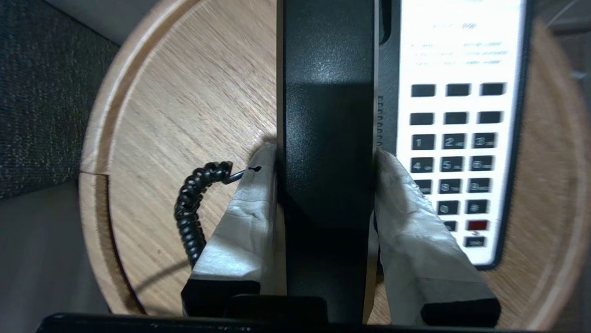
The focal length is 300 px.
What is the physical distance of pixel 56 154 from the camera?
41.3 cm

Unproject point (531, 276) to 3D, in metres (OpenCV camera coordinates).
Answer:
(0.210, 0.094, 0.266)

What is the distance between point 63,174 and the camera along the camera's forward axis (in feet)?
1.405

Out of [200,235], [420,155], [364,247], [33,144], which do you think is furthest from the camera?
[33,144]

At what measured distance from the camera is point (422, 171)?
0.671ft

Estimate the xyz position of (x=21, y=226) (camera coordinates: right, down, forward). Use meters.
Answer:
(-0.362, 0.072, 0.390)

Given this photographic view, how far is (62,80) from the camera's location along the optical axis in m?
0.438

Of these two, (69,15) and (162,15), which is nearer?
(162,15)

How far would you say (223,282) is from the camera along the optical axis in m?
0.078

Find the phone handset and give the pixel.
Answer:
(328, 93)

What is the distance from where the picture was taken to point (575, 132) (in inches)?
9.59

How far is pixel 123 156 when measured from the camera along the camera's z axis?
24.3 centimetres

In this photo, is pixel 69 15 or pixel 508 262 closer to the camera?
pixel 508 262

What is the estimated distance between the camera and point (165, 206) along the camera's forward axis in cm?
24.8

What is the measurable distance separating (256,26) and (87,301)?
0.513m

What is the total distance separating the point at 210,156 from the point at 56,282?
374 mm

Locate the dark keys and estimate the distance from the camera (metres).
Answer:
(451,164), 0.202 metres

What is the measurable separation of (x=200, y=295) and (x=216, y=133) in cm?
18.8

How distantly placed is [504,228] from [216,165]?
221 millimetres
